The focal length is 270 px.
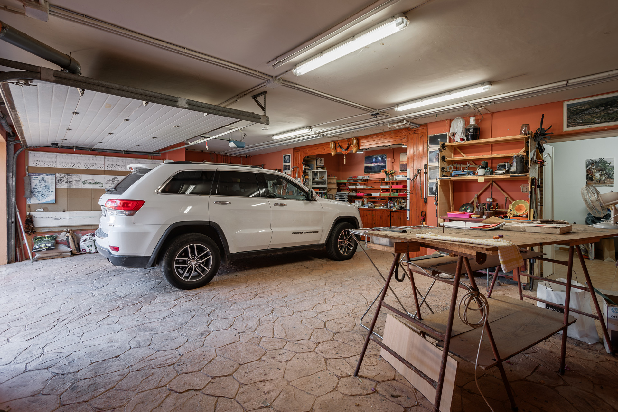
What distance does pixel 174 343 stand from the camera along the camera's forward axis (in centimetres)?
241

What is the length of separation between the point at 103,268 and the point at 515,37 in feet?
23.5

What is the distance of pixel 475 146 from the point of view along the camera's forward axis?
5.74 m

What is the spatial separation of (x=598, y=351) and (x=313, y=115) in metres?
5.56

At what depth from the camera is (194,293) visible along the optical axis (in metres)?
3.62

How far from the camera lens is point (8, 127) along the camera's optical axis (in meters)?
5.34

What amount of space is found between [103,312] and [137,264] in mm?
607

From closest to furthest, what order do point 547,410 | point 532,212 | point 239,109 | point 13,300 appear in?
1. point 547,410
2. point 13,300
3. point 532,212
4. point 239,109

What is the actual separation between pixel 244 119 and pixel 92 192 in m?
5.42

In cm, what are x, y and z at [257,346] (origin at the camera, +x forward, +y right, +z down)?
(236, -46, 125)

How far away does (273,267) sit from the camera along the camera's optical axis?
16.2ft

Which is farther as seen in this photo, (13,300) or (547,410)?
(13,300)

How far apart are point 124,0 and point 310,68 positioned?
1979 millimetres

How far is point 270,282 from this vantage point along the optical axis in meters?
4.09

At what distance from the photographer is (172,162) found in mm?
3766

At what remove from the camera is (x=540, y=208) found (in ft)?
14.6

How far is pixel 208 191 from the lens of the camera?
12.7 ft

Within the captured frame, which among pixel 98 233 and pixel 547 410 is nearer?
pixel 547 410

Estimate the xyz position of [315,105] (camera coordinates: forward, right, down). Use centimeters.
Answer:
(534, 13, -202)

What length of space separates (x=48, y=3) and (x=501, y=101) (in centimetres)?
626

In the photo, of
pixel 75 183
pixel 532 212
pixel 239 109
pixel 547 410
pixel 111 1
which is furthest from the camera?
pixel 75 183

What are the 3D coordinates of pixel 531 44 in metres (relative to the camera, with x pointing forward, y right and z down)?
(3.07, 2.57, -1.87)

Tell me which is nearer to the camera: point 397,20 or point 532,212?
point 397,20
